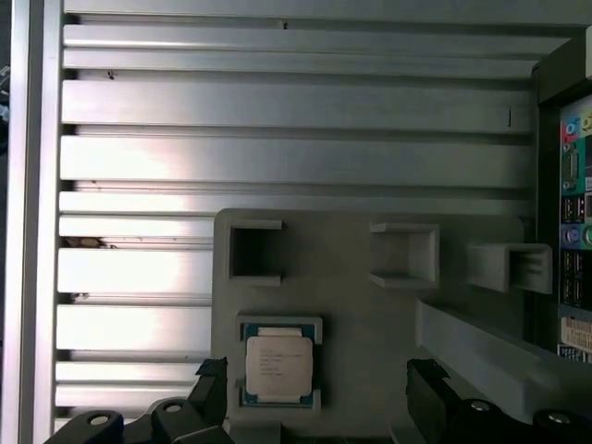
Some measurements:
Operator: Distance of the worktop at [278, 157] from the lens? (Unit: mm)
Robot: 258
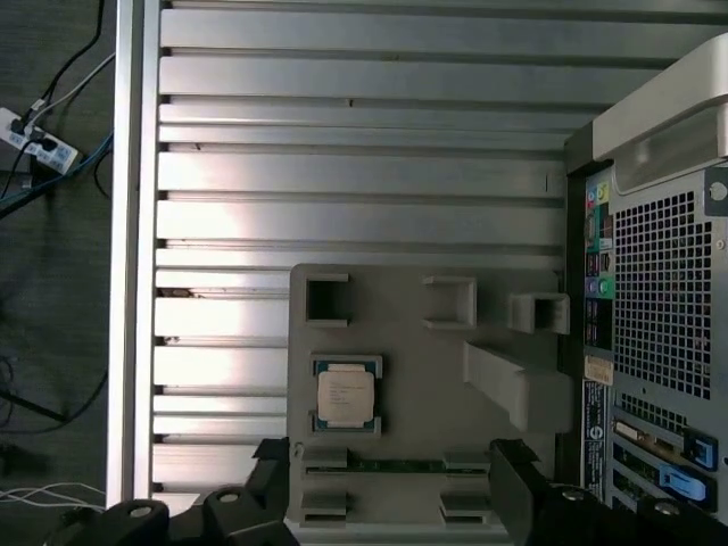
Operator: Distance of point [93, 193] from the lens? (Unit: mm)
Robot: 1178
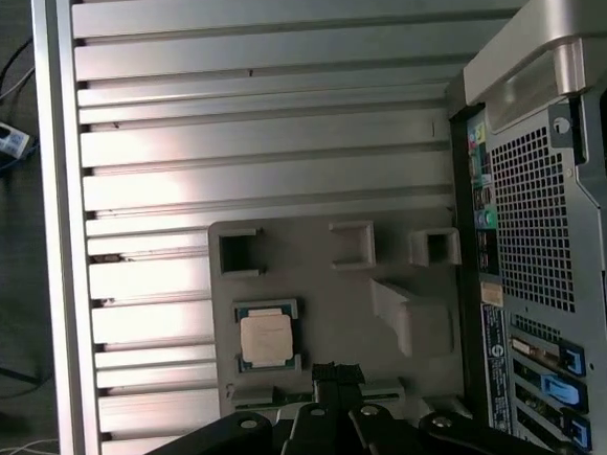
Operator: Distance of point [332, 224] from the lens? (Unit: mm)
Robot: 332
